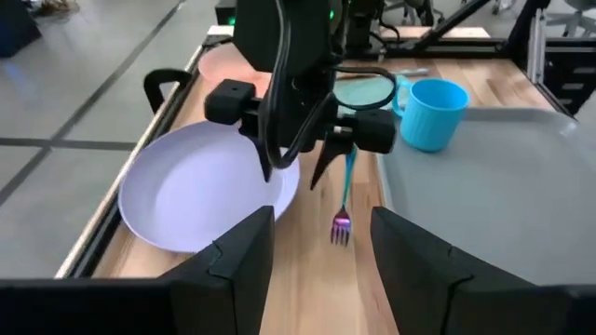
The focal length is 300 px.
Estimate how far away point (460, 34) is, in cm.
78.3
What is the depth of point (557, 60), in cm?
70.8
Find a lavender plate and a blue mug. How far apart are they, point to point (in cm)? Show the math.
Lavender plate: pixel (193, 186), depth ≈ 45.4 cm
Blue mug: pixel (431, 115), depth ≈ 44.3 cm
Difference across the image ≈ 37.0 cm
Depth difference = 45.4 − 44.3 = 1.1 cm
Total distance = √(difference across the image² + depth difference²) = √(37.0² + 1.1²) = 37.0 cm
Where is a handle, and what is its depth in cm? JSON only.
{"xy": [162, 75], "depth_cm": 61.6}
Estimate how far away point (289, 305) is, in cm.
33.4
